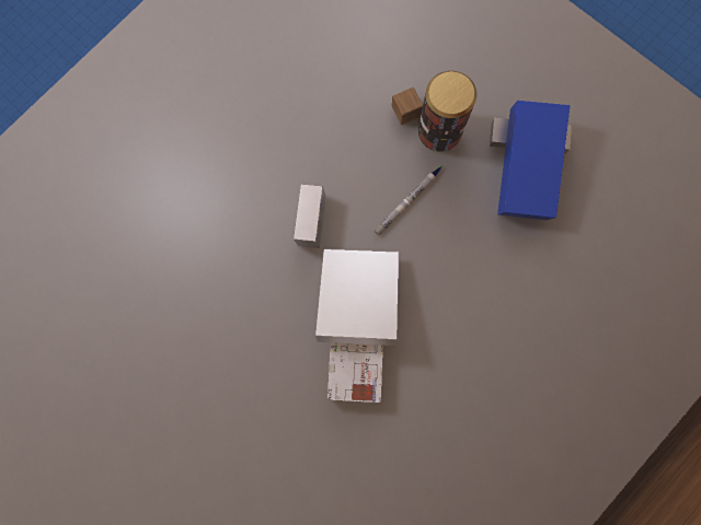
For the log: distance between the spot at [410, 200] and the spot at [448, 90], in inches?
6.5 inches.

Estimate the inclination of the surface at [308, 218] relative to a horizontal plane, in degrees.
0 degrees.

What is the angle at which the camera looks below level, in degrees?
80 degrees.

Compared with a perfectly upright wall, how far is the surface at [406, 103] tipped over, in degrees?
90 degrees.

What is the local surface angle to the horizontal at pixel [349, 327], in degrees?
18 degrees.

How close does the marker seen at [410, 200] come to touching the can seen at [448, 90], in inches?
0.9 inches.

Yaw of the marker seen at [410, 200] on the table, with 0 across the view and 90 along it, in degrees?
46 degrees.

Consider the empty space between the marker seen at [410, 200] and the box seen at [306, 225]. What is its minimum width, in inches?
3.1 inches.

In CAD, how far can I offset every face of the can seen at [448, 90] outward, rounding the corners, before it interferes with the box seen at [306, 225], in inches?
6.5 inches.

